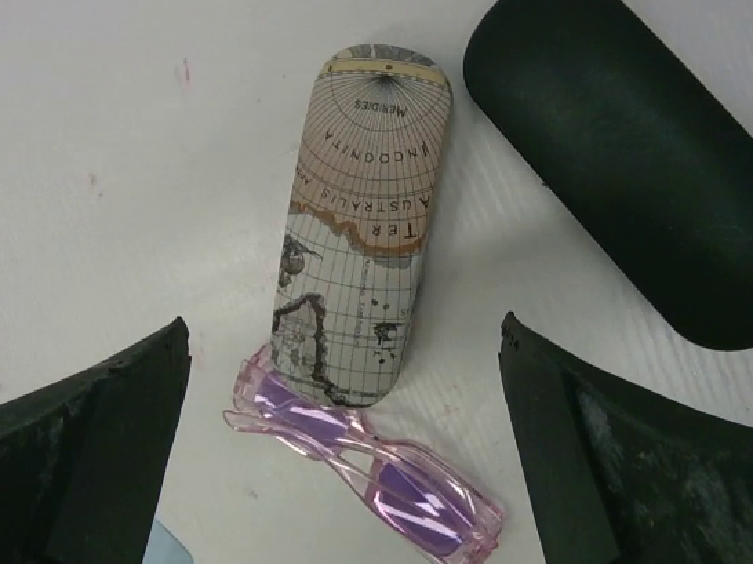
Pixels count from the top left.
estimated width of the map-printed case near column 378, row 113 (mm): 59
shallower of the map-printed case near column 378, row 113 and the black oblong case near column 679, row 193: black oblong case
